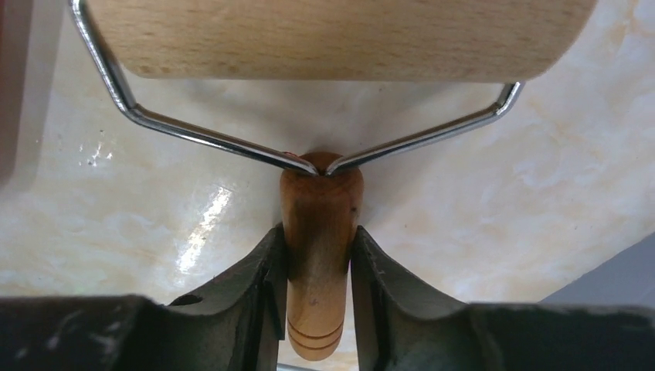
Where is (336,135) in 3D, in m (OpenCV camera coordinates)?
(0.003, -0.019, 0.122)

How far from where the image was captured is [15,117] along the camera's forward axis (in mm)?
106

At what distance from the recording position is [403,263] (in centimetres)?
17.3

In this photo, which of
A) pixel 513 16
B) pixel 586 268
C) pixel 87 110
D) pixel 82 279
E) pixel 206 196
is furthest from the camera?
pixel 586 268

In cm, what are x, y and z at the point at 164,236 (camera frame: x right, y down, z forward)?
(-7.2, 2.1, 14.5)

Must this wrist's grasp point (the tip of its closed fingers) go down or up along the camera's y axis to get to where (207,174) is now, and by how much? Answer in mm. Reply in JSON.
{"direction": "up", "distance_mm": 26}

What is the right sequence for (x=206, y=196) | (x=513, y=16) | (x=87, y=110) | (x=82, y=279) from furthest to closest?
(x=82, y=279) > (x=206, y=196) > (x=87, y=110) > (x=513, y=16)

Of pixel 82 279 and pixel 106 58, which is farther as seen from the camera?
pixel 82 279

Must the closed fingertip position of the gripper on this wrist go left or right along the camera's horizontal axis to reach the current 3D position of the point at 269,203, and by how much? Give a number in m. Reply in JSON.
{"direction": "left", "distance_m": 0.020}

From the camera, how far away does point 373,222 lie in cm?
15.1

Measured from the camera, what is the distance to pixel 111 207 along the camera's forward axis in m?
0.132

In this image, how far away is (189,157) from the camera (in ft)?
0.399

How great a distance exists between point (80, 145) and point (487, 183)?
0.157 m

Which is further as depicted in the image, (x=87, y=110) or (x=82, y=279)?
(x=82, y=279)

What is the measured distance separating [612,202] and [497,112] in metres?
0.095

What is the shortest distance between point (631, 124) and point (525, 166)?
4.1 centimetres

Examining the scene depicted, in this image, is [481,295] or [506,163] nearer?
[506,163]

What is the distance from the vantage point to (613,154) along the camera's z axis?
13.9 centimetres

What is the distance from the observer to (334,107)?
0.375 feet

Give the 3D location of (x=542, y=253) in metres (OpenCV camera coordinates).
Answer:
(0.116, 0.035, 0.178)

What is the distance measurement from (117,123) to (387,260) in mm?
99

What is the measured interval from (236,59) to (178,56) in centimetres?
1.1

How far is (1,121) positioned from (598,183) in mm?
232

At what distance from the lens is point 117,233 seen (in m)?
0.142

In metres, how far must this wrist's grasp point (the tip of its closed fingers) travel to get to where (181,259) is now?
0.066

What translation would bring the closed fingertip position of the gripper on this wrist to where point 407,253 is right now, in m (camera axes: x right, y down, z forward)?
(0.044, 0.013, 0.019)

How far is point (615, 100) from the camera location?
123 mm
